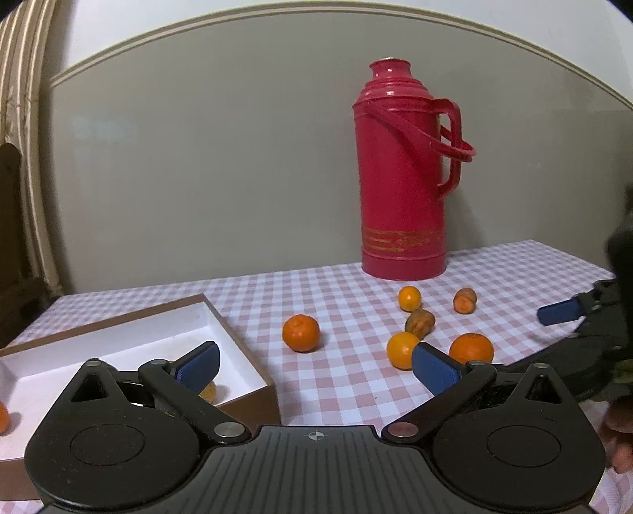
To make the centring error on the brown box located at (150, 325) worse, should the camera be rotated left or right?
right

If a grasp were aimed at the exact centre of this view, on which side of the gripper would the brown box located at (150, 325) be, left or right?
left

